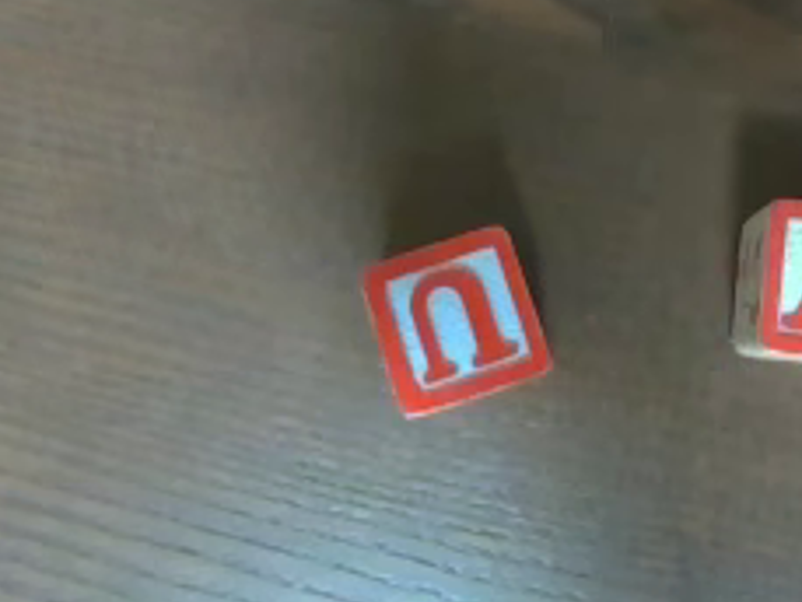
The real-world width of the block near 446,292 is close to 2.9 cm.
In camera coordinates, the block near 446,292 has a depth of 21.8 cm.
